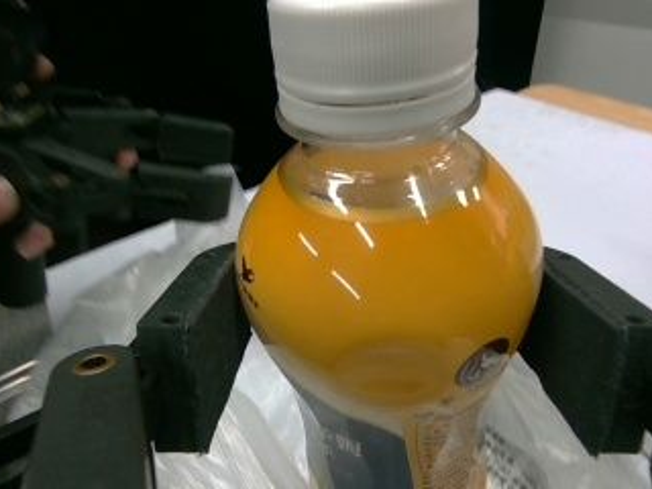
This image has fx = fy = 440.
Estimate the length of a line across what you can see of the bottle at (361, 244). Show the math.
Real size ~ 5.5 cm
Endpoints: (237, 244), (540, 244)
Apparent size = 540 - 237 = 303 px
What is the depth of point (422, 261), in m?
0.067
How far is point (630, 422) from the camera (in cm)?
7.1
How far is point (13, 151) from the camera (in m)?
0.172
